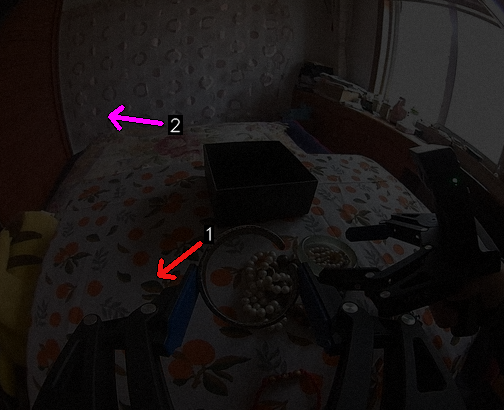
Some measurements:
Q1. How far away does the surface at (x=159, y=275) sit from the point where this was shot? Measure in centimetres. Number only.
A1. 19.2

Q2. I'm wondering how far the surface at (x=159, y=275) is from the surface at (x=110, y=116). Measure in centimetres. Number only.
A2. 211.9

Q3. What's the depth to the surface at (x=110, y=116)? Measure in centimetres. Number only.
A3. 157.8

